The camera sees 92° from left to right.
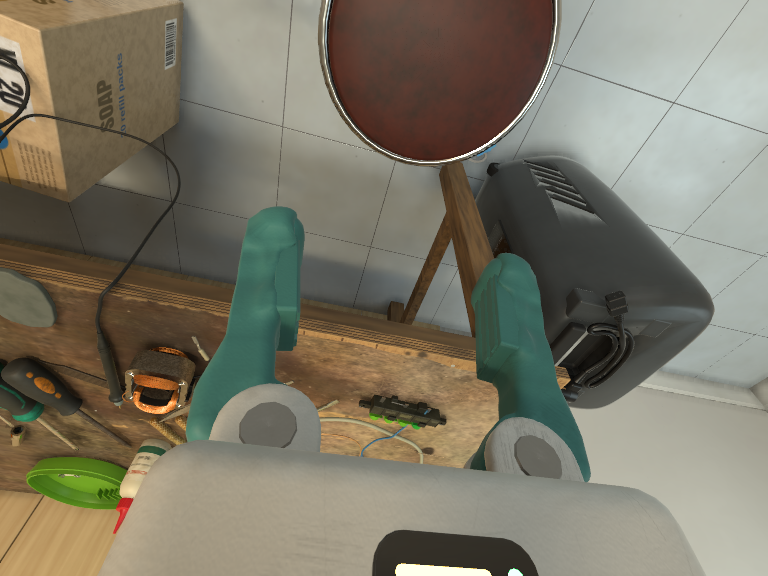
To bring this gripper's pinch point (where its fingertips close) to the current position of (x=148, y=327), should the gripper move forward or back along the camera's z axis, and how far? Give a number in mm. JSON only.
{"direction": "forward", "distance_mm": 278}

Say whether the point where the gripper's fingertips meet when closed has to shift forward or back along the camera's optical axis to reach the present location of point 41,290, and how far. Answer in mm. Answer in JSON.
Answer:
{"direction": "forward", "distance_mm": 238}

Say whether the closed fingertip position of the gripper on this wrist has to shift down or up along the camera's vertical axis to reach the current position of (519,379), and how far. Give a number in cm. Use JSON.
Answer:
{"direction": "down", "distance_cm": 3.1}

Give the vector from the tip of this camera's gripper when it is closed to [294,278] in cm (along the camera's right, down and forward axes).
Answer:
(-2.6, 0.7, -3.0)

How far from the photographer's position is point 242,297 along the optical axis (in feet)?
0.280

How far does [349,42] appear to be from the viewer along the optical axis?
0.436 m

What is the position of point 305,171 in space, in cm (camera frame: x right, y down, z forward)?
(-21.5, -31.9, 101.4)

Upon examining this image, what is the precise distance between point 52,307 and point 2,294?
4.2 centimetres

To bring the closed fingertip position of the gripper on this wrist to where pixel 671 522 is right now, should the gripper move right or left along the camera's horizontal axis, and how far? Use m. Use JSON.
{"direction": "right", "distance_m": 0.036}

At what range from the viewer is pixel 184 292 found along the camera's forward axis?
0.439 meters

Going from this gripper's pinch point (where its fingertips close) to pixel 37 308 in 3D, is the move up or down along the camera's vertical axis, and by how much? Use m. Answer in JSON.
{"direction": "down", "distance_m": 0.030}

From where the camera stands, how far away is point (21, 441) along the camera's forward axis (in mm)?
566

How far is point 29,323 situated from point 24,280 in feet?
0.220

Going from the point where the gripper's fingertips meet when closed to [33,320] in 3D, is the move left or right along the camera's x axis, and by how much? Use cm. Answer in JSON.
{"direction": "left", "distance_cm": 37.0}

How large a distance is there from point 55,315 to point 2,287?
48mm

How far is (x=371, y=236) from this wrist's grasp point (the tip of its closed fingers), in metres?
1.038

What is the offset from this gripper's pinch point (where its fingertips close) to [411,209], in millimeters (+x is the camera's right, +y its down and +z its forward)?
(77, -221, 961)

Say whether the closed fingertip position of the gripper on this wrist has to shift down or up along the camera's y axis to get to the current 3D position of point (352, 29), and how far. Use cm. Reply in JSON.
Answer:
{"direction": "up", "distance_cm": 28.9}

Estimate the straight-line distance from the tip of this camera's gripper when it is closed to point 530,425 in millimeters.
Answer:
66

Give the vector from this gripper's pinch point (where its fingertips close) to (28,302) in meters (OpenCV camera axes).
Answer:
(-0.359, 0.024, 0.247)
